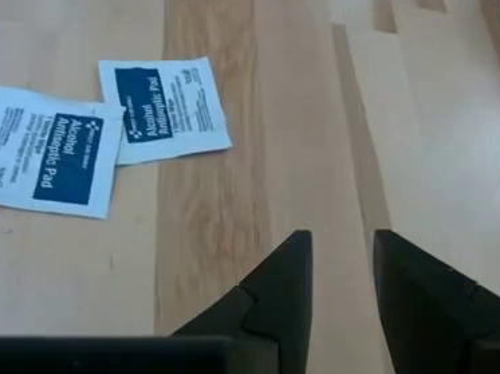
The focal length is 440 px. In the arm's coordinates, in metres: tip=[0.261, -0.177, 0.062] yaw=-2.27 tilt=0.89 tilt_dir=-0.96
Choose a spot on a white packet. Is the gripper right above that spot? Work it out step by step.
White packet: at (42, 170)
Spot straight below the gripper: (275, 310)
Error right in the picture ~ -0.093 m
Error up in the picture ~ 0.044 m
Picture right, in the arm's axes = (cos(yaw), sin(yaw)) = (cos(-2.27), sin(-2.27)) = (-0.644, -0.765)
Picture up, in the arm's axes = (-sin(yaw), cos(yaw)) = (0.765, -0.644)
Move = error right * picture right + error up * picture up = -0.093 * (-0.644, -0.765) + 0.044 * (0.765, -0.644) = (0.094, 0.043) m
Goal = tip + move = (0.261, -0.177) + (0.094, 0.043) = (0.355, -0.134) m
Distance to move = sqrt(0.094**2 + 0.043**2) = 0.103 m
Lined up (within 0.02 m)? 0.103 >= 0.02, so no
